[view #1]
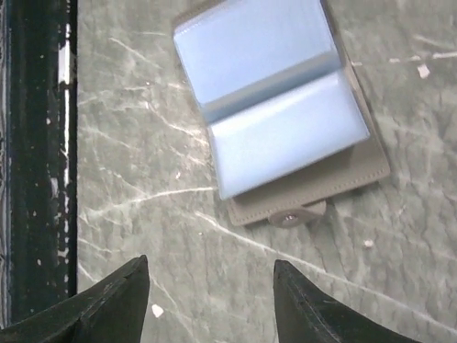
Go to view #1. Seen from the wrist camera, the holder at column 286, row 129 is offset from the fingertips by 0.044 metres right.
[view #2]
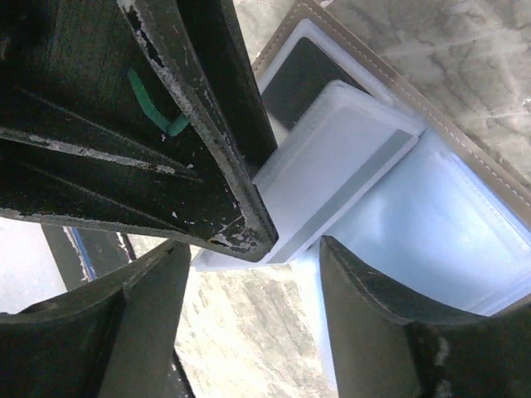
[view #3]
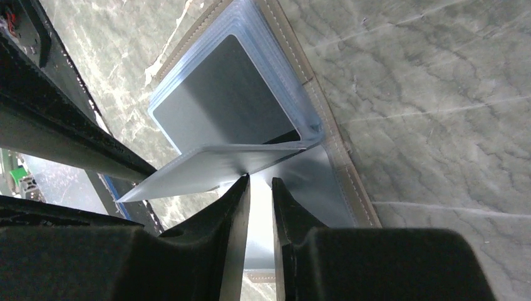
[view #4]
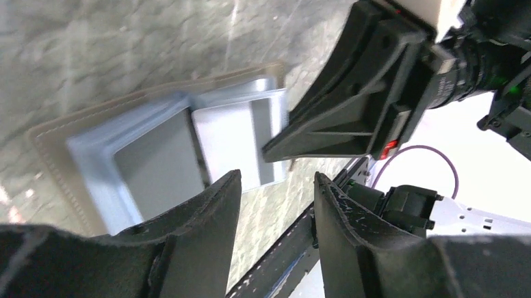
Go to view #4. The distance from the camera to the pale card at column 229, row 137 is 0.203 metres.
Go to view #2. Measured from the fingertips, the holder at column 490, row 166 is 0.097 metres away.
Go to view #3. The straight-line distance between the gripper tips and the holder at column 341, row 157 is 0.047 metres.
